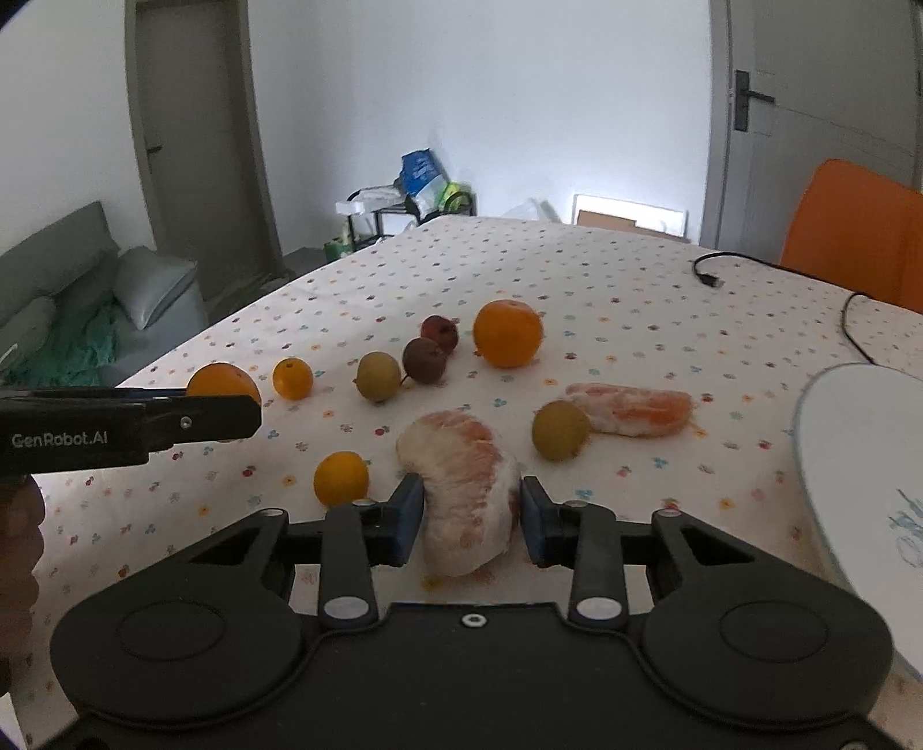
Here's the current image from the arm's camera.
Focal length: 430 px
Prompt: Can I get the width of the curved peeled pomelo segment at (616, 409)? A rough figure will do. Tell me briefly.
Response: In reality, the curved peeled pomelo segment at (616, 409) is 23 mm wide.

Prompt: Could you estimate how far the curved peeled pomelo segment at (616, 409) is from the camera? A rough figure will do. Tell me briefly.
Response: The camera is separated from the curved peeled pomelo segment at (616, 409) by 197 mm.

